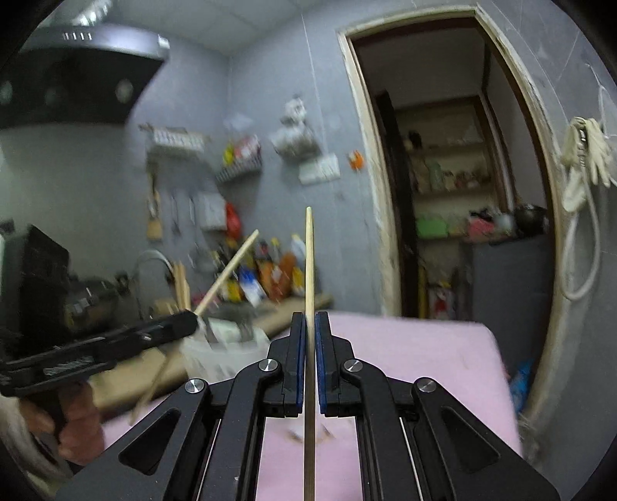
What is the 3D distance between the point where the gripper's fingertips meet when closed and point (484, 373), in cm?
34.1

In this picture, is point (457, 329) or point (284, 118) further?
point (284, 118)

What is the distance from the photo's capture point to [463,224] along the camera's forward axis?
165.8 cm

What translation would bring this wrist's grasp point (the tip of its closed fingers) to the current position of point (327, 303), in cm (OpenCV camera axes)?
(8.3, 14.3, 79.5)

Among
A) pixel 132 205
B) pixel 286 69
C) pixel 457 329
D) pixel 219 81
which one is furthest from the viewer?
pixel 219 81

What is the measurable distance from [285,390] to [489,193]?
7.310ft

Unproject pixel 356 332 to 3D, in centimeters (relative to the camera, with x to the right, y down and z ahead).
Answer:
(11.7, 17.4, 52.4)

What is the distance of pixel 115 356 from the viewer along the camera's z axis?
8.5cm

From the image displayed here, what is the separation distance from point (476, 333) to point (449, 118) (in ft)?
6.808

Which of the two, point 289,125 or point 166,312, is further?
point 289,125

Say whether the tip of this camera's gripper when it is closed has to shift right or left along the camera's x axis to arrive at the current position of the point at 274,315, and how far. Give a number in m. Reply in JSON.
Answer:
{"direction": "left", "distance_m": 0.103}

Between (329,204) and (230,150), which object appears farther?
(230,150)

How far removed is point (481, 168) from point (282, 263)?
1.885 metres

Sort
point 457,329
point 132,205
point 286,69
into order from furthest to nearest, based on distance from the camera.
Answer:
1. point 286,69
2. point 132,205
3. point 457,329

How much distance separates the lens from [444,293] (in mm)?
1595

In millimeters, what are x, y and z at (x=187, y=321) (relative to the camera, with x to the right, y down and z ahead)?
(-79, 43, 141)

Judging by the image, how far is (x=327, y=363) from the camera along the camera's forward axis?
0.081 m

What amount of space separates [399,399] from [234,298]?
3.120ft

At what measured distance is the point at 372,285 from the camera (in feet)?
2.823

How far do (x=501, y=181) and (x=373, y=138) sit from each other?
1.429m

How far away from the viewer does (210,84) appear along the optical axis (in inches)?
41.04

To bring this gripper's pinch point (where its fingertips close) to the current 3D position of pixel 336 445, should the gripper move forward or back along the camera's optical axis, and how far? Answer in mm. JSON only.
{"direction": "forward", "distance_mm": 82}

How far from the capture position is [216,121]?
1110mm

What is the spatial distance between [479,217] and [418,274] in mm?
763

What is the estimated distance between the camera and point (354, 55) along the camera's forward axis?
75.9 cm

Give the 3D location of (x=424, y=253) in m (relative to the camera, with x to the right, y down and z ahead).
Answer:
(1.038, -0.036, 1.895)

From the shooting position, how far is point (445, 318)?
1.491 meters
